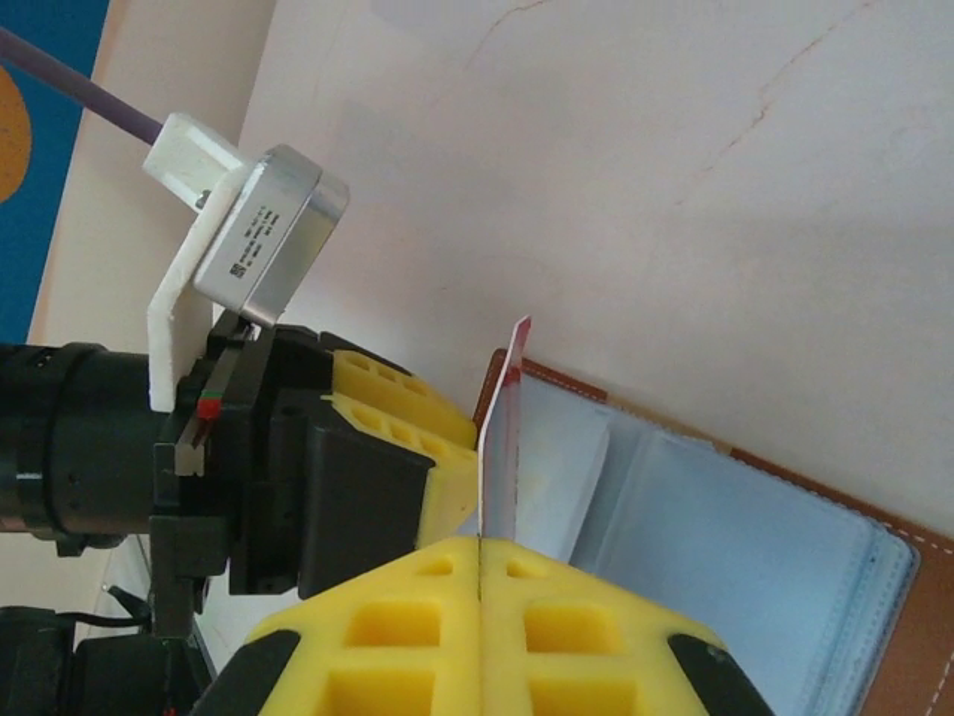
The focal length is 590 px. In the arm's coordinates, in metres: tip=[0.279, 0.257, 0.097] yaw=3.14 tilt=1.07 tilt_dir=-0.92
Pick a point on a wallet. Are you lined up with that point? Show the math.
Wallet: pixel (826, 592)
Spot straight below the gripper: (730, 560)
Error right in the picture ~ 0.022 m
Error up in the picture ~ -0.007 m
Picture right, in the arm's axes = (cos(yaw), sin(yaw)) = (cos(3.14), sin(3.14)) = (-1.000, 0.002)
Picture up, in the arm's axes = (-sin(yaw), cos(yaw)) = (-0.002, -1.000)
Move = error right * picture right + error up * picture up = 0.022 * (-1.000, 0.002) + (-0.007) * (-0.002, -1.000) = (-0.022, 0.007) m
Target = tip + move = (0.279, 0.257) + (-0.022, 0.007) = (0.257, 0.264) m
Length of the move = sqrt((-0.022)**2 + 0.007**2) = 0.023 m
Lined up (within 0.02 m)? 0.023 >= 0.02, so no
